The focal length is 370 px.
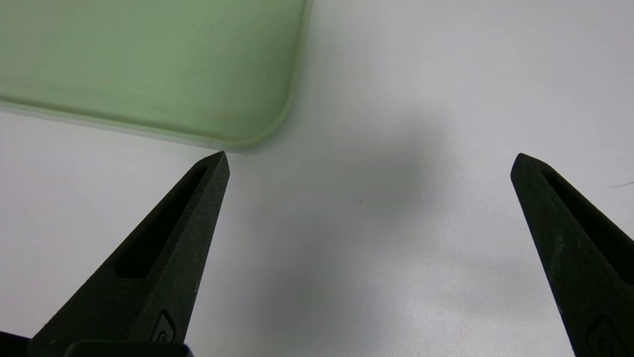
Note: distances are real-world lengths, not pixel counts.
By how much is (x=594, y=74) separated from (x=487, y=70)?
0.060 meters

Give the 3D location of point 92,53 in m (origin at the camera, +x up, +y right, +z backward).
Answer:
(0.081, -0.144, -0.247)

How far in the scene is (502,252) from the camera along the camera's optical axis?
0.206 metres

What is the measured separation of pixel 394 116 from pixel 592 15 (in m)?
0.127

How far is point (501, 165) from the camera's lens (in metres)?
0.208

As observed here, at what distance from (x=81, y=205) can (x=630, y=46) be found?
1.128ft

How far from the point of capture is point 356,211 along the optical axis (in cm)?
21.9

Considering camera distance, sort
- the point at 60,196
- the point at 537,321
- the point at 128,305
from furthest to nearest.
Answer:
the point at 60,196
the point at 537,321
the point at 128,305

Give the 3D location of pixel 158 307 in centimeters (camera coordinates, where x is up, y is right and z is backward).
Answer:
(-2.5, -3.0, -7.3)

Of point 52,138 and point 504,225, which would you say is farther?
point 52,138

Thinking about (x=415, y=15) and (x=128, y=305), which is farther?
(x=415, y=15)

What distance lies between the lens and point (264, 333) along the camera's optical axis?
8.80 inches

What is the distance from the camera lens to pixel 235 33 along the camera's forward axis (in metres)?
0.234

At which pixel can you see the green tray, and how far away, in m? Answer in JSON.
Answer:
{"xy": [138, 47], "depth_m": 0.242}

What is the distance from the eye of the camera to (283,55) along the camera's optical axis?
0.752ft

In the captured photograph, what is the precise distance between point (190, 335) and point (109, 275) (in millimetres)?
179

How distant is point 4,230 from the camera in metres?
0.251

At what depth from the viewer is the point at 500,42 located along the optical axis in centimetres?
21.2
